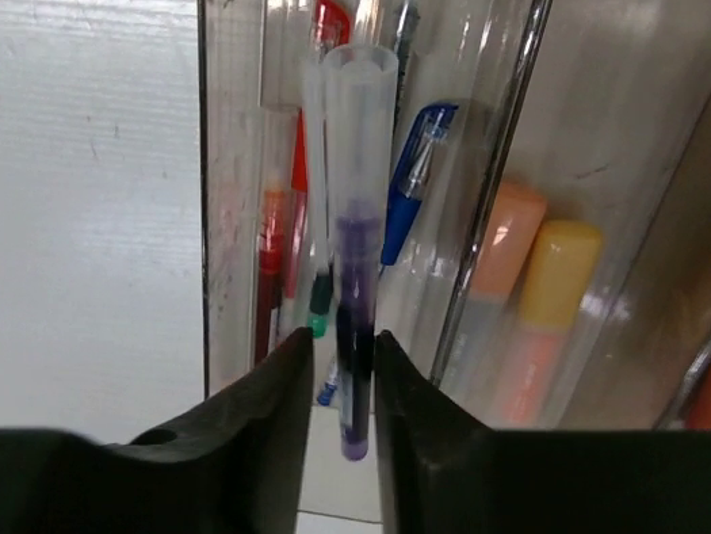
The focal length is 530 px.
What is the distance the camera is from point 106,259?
0.233m

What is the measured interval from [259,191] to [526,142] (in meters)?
0.102

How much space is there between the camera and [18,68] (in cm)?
19.4

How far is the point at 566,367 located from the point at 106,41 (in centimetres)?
22.8

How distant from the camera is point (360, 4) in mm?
173

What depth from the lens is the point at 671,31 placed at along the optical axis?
0.171 meters

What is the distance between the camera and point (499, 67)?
17.9cm

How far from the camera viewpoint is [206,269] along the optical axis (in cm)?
23.1

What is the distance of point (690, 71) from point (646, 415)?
5.47 inches

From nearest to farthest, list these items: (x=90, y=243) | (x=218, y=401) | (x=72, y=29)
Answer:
(x=218, y=401) < (x=72, y=29) < (x=90, y=243)

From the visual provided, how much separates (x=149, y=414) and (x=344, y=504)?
121mm

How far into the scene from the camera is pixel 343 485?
296mm

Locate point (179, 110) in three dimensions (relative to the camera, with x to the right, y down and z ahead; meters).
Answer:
(-0.065, -0.058, 0.198)

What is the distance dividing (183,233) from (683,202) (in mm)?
196

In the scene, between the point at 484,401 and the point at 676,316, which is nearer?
the point at 676,316

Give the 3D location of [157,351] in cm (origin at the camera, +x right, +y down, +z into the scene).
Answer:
(-9.6, 4.1, 25.7)

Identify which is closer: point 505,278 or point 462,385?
point 505,278

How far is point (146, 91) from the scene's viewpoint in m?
0.195

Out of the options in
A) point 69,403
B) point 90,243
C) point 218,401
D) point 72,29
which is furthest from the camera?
point 69,403

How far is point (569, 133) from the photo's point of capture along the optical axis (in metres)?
0.190

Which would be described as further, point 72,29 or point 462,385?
point 462,385

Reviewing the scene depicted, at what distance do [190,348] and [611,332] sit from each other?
19.2 cm

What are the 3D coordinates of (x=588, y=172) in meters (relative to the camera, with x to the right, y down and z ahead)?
(0.087, -0.035, 0.197)
